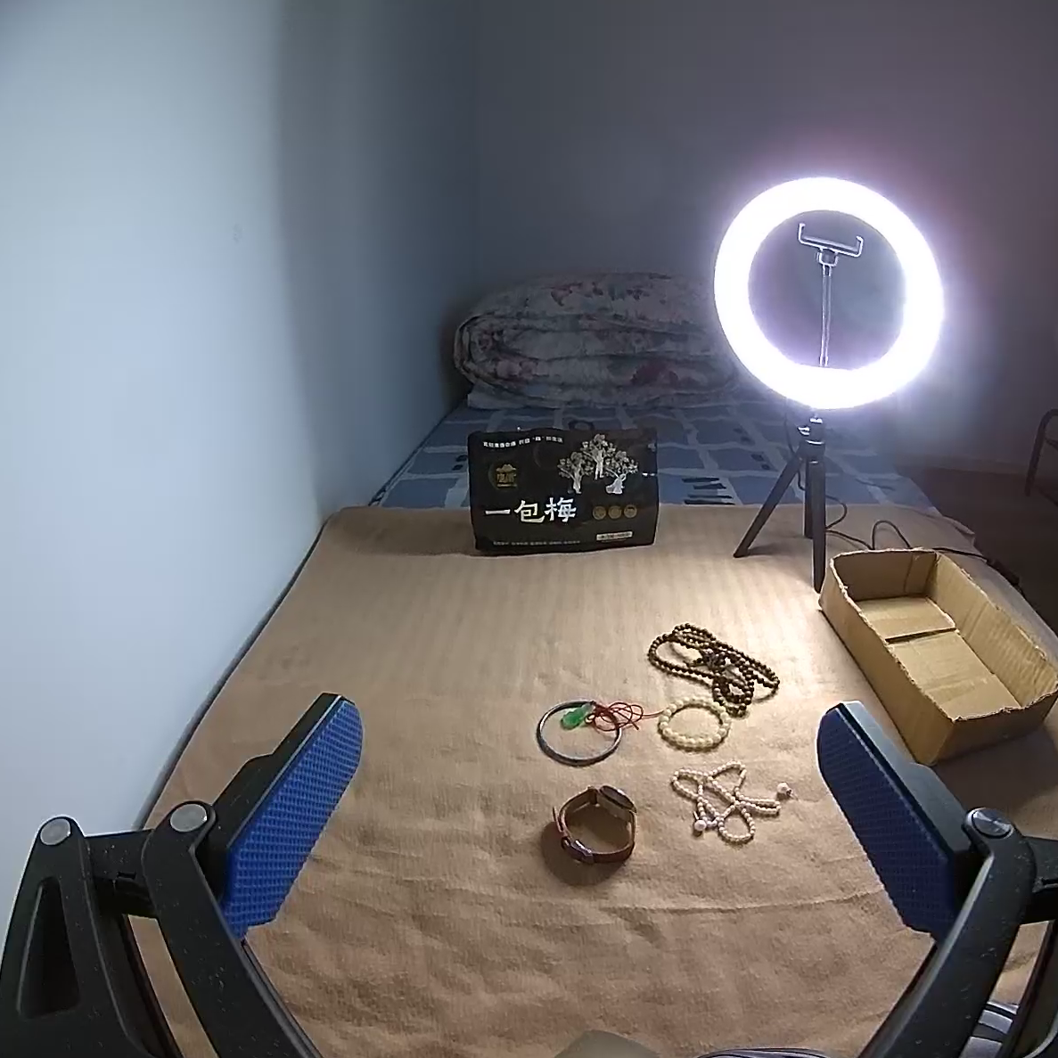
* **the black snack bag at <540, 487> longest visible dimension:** 234 millimeters
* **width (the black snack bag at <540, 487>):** 150 millimeters
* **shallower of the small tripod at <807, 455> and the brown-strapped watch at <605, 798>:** The brown-strapped watch
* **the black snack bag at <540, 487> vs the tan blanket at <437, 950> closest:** The tan blanket
